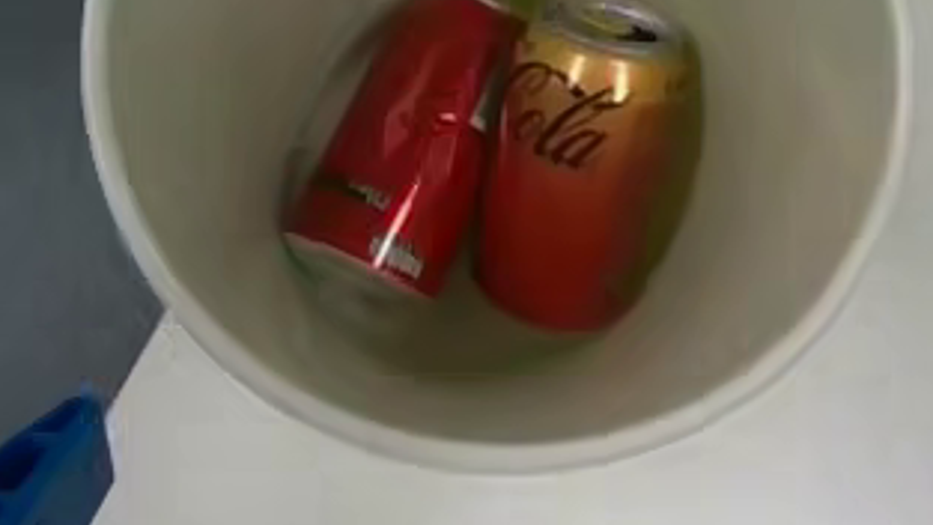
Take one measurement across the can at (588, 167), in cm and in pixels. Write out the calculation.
Actual size ~ 12.4 cm
Edges: (548, 328), (630, 1)
Size in the image = sqrt((630 - 548)**2 + (328 - 1)**2) = 337 px
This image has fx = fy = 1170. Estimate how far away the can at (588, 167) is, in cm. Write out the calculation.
Depth = focal length * actual size / size in the image = 1170 * 12.4 / 337 = 43.1 cm
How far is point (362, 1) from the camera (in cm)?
46.1
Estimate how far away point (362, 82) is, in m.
0.472
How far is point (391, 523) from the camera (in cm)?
47.7
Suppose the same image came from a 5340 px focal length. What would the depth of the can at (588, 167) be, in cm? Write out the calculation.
Depth = focal length * actual size / size in the image = 5340 * 12.4 / 337 = 196.5 cm
